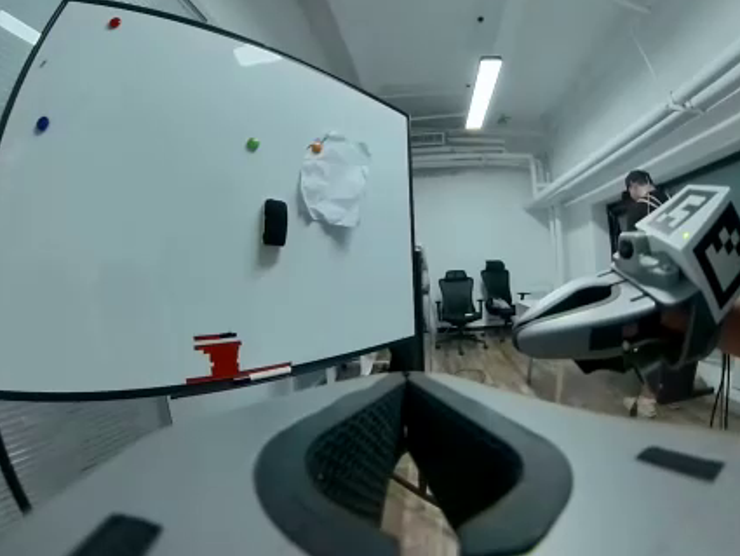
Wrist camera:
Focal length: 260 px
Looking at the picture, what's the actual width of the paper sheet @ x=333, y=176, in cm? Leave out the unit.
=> 18.5
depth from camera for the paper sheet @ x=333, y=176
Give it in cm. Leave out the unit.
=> 71.4
